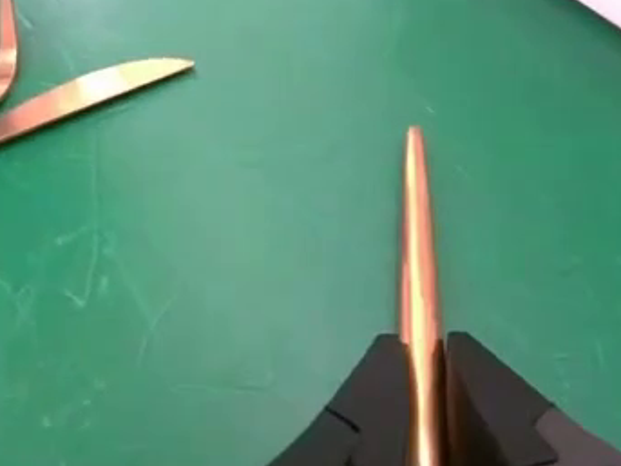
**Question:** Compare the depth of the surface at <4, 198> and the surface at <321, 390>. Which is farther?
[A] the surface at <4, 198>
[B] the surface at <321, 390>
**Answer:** A

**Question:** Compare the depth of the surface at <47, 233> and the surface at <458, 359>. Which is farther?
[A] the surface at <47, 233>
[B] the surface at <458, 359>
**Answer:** A

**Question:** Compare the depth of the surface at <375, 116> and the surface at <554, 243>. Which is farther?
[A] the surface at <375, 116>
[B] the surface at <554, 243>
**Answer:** A

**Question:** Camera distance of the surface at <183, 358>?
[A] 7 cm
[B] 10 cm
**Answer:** B

